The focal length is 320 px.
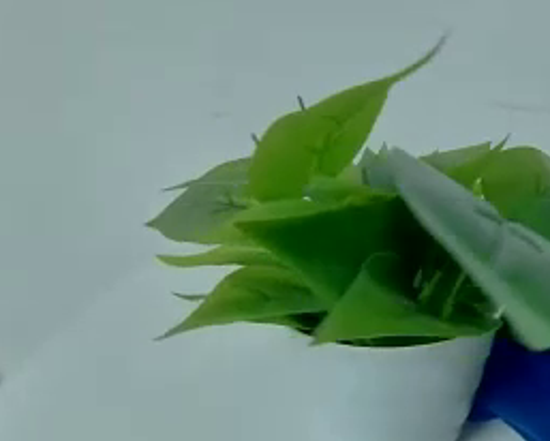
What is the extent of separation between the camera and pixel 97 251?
93.9cm

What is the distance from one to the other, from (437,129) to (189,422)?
83.0 cm

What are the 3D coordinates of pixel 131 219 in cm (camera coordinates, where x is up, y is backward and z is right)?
(1.6, -91.3, -38.5)

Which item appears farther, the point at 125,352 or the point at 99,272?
the point at 99,272

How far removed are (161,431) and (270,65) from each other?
2.563 ft

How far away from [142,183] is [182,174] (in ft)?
0.368

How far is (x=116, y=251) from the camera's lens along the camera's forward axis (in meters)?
0.933

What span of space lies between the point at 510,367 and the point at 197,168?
0.826 m

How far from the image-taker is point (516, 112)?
0.748 m

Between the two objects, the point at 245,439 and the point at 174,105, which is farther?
the point at 174,105

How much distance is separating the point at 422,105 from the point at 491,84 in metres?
0.200

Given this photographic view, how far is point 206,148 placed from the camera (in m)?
0.861

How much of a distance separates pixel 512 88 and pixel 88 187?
3.729 ft

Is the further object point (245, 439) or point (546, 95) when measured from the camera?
point (546, 95)

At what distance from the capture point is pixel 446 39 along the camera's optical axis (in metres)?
0.744

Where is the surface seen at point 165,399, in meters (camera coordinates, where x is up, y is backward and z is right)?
(-0.177, -0.313, -0.125)

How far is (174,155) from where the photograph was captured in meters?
0.872

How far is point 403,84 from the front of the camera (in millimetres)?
780

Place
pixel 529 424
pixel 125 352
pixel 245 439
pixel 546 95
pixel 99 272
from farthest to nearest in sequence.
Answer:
pixel 99 272, pixel 546 95, pixel 125 352, pixel 245 439, pixel 529 424

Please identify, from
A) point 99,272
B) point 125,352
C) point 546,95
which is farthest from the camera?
point 99,272

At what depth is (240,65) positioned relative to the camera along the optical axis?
32.17 inches

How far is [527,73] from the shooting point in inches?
28.54

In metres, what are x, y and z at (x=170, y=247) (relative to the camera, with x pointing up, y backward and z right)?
(-0.063, -0.914, -0.284)
